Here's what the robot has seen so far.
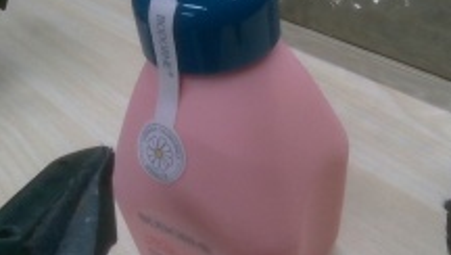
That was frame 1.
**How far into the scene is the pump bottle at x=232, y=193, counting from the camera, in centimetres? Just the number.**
12.3

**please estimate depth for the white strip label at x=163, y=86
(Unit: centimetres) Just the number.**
12.0

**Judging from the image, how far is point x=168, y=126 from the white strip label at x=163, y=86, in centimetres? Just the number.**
1.1

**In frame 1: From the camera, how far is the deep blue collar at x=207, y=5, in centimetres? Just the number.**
10.7

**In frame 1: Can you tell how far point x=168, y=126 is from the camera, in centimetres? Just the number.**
12.3

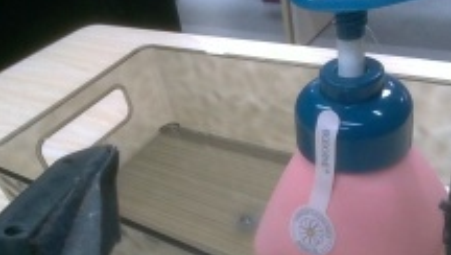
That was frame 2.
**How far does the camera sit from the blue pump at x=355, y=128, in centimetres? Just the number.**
13.4

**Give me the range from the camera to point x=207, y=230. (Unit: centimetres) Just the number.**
29.0

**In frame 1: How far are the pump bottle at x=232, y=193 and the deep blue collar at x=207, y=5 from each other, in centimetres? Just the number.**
5.0

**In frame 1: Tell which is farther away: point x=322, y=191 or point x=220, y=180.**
point x=322, y=191

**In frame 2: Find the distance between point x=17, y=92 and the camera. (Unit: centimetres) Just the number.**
51.8

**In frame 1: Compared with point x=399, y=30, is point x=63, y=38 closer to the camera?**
no

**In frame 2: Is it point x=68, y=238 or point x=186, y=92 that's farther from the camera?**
point x=186, y=92

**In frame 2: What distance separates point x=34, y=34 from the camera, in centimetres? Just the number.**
122.6

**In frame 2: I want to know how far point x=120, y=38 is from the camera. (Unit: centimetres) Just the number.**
59.7

